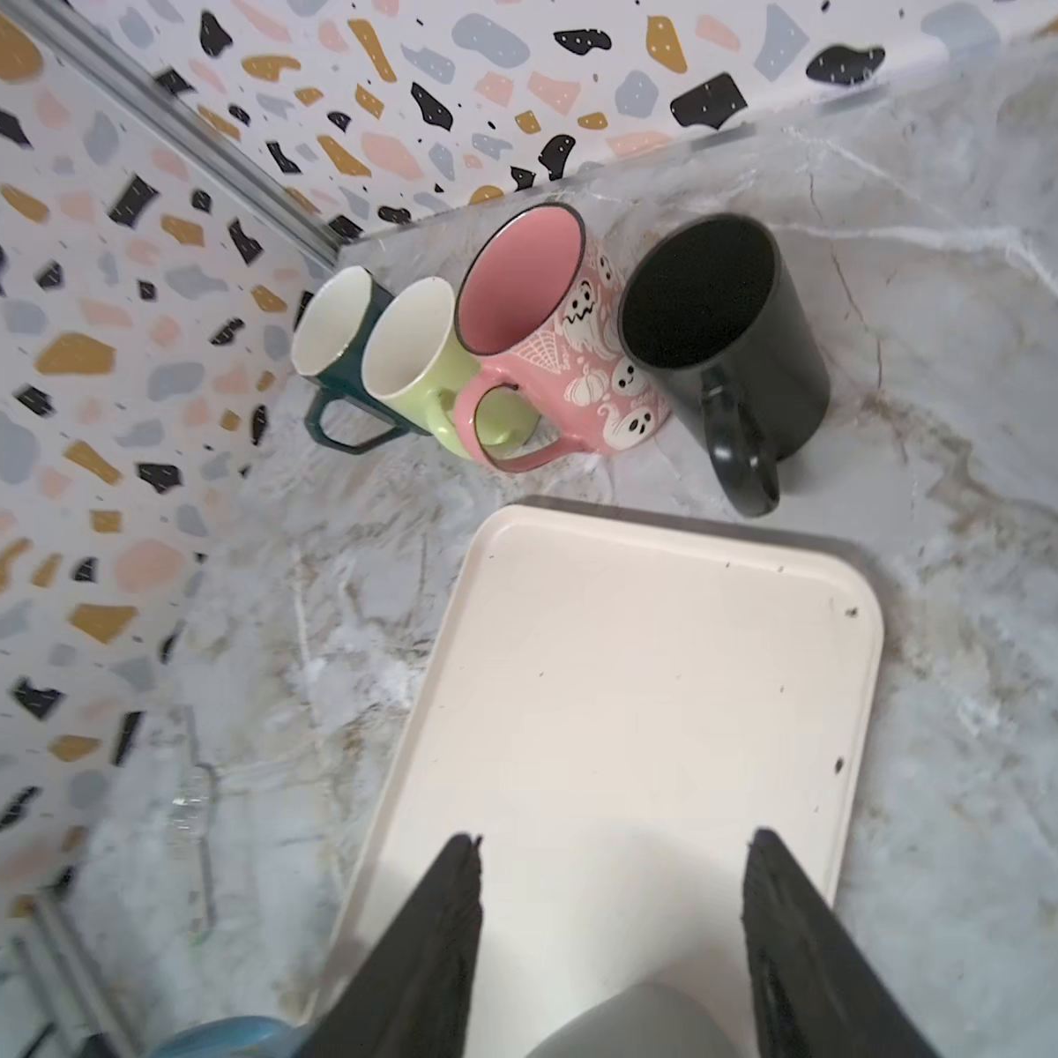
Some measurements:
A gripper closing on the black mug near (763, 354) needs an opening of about 0.068 m.
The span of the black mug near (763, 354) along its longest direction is 0.121 m.
